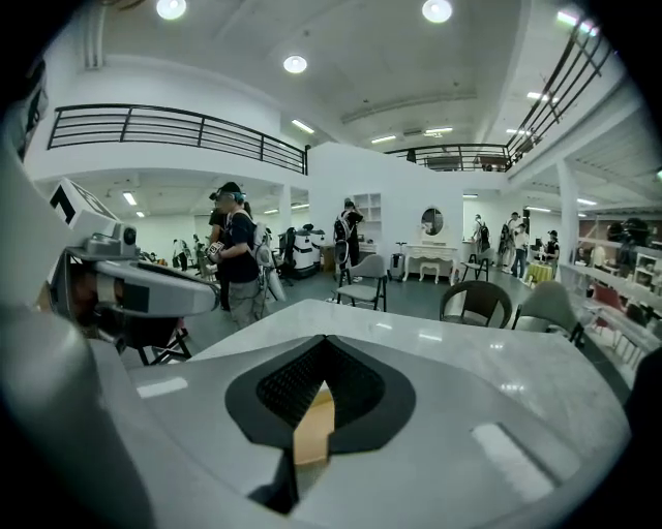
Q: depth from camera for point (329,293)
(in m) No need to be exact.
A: 2.5m
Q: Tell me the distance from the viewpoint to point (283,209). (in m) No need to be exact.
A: 3.8m
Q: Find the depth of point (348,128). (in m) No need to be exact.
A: 5.7m
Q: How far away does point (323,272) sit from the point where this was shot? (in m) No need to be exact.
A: 3.7m
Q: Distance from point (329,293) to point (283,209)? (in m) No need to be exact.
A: 2.5m
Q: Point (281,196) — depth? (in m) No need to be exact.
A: 3.8m
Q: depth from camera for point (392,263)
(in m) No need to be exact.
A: 2.9m
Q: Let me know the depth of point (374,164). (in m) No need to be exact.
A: 3.1m
